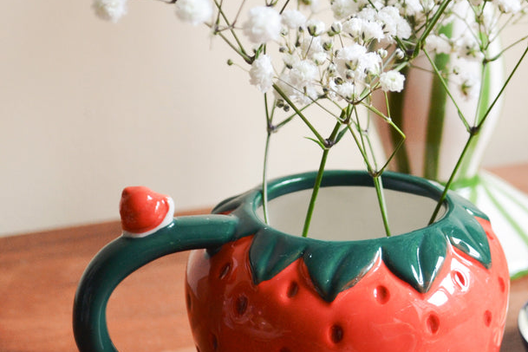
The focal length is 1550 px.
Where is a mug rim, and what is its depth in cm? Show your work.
Position in the image: (339, 181)
Endpoints: (214, 206), (452, 198)
Size in pixels = sqrt((452 - 214)^2 + (206 - 198)^2) = 238 px
True size: about 7.6 cm
Distance from the camera = focal length * true size / size in pixels = 1550 * 7.6 / 238 = 49.5 cm
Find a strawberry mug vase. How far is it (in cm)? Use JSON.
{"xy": [321, 330], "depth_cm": 43.7}
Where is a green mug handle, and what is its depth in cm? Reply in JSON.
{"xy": [98, 328], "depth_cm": 45.5}
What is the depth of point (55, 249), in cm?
66.6
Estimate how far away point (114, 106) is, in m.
0.723
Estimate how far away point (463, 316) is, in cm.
45.0
